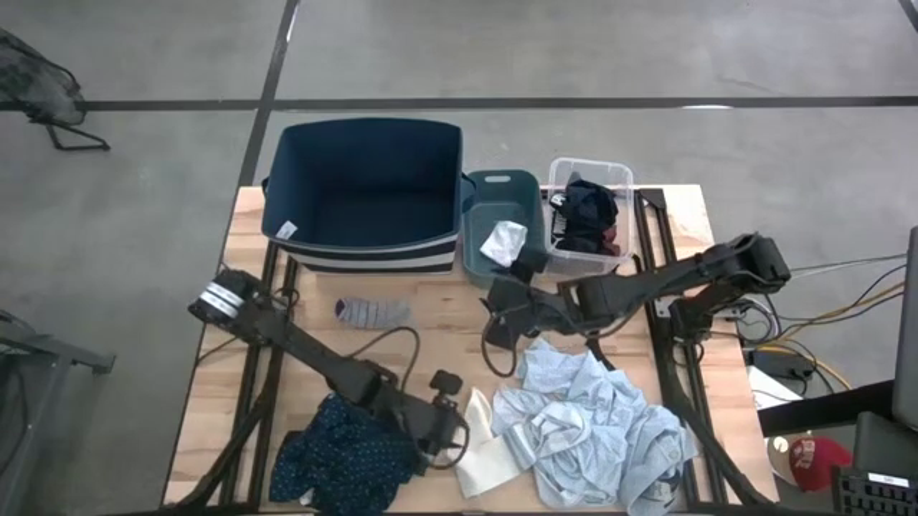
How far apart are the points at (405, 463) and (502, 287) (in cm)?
35.9
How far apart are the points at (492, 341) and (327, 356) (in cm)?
27.9
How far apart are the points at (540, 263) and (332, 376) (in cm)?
40.1
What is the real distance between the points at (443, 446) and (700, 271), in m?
0.517
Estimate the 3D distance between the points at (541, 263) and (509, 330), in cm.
13.3
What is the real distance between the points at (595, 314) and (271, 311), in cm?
47.7
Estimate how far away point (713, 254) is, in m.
0.654
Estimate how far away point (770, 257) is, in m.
0.669
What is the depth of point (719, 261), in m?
0.648
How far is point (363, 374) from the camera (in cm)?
74.5
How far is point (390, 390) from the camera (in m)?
0.747
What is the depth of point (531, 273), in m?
0.822
